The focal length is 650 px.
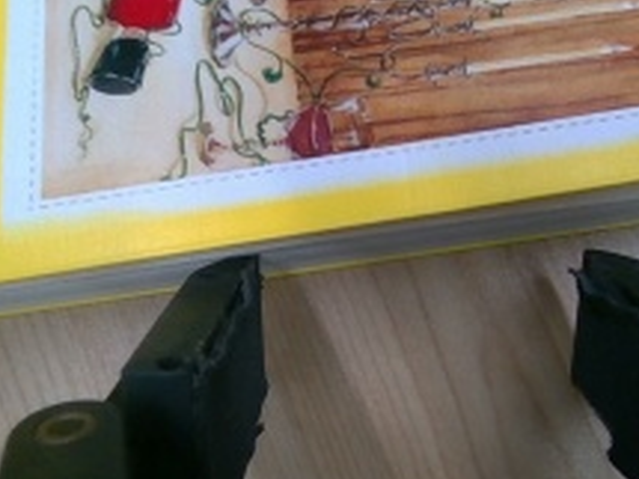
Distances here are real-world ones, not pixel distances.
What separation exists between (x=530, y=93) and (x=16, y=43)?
0.079 m

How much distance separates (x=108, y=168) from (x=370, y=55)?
0.042 metres

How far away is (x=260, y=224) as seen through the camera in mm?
90

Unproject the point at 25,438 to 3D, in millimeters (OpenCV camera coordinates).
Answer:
(-27, 19, 62)

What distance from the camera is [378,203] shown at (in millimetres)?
88

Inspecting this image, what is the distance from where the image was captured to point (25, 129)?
0.328 feet

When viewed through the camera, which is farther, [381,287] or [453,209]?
[381,287]

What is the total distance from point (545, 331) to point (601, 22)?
50mm

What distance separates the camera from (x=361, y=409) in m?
0.106

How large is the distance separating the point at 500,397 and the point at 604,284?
0.106 ft

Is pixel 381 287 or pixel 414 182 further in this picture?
pixel 381 287

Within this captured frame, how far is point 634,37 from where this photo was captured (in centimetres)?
9.2

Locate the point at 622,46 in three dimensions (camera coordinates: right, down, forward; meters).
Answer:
(0.044, -0.028, 0.092)

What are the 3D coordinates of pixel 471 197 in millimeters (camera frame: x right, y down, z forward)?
(21, -6, 87)

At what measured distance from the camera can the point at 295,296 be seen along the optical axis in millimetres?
111

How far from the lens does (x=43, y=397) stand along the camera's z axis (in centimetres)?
10.9

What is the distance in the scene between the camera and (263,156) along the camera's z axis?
0.093m

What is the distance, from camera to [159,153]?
0.315 ft

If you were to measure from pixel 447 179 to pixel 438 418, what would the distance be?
4.1 cm

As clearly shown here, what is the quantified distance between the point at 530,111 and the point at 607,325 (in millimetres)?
32
